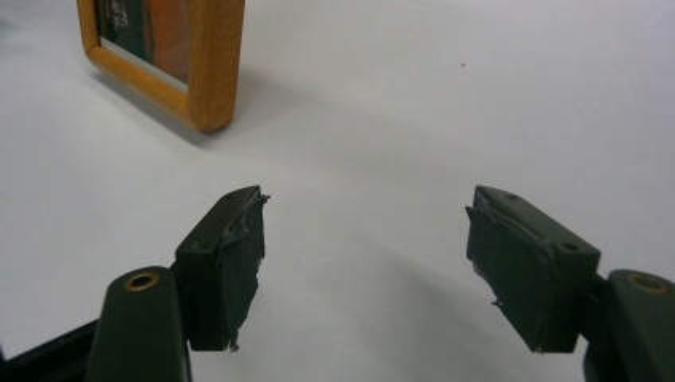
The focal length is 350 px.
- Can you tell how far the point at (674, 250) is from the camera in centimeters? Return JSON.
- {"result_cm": 12.9}
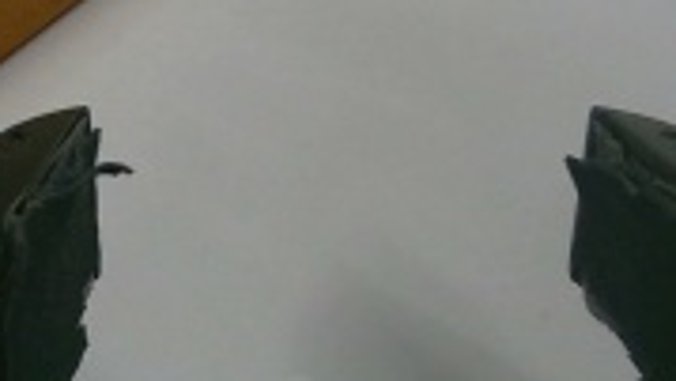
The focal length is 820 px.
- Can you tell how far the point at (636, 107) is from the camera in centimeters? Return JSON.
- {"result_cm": 16.6}
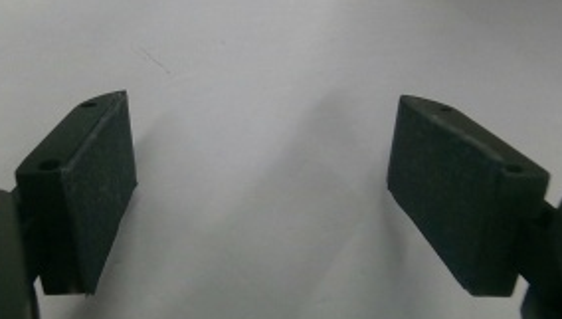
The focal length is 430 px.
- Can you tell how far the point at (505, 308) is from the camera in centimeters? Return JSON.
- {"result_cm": 11.2}
